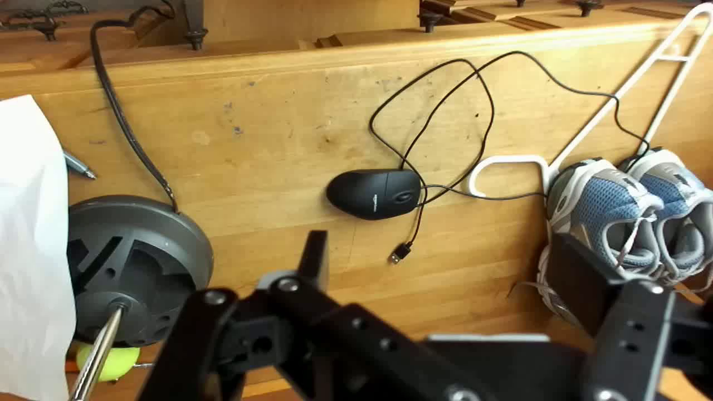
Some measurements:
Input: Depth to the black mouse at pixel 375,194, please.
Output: Approximately 44.5 centimetres
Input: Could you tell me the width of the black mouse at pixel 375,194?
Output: Approximately 5.8 centimetres
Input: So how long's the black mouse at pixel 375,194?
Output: Approximately 10.4 centimetres
